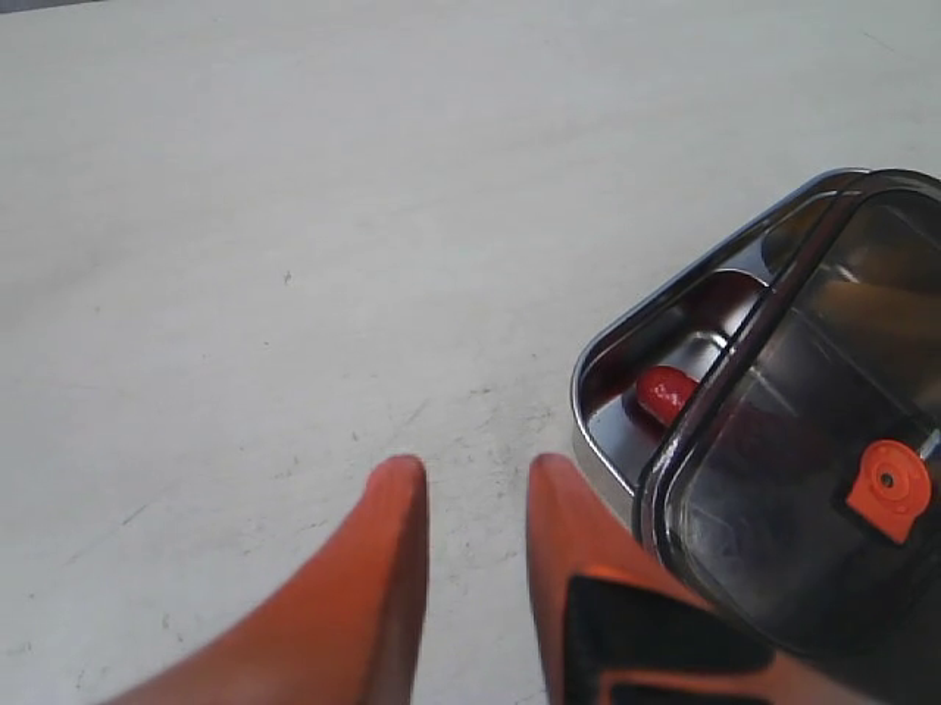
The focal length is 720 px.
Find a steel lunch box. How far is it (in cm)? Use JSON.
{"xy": [737, 243], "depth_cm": 35.0}
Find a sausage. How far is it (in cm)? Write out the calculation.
Pixel: (665, 392)
Edge pixels: (646, 413), (677, 369)
Size in the image = √((677 - 646)² + (413 - 369)²) = 54 px
Actual size ≈ 2.6 cm
Distance from the camera = focal length × actual size / size in the image = 720 × 2.6 / 54 = 34.7 cm
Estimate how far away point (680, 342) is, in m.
0.380
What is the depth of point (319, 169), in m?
0.424
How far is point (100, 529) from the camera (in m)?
0.322
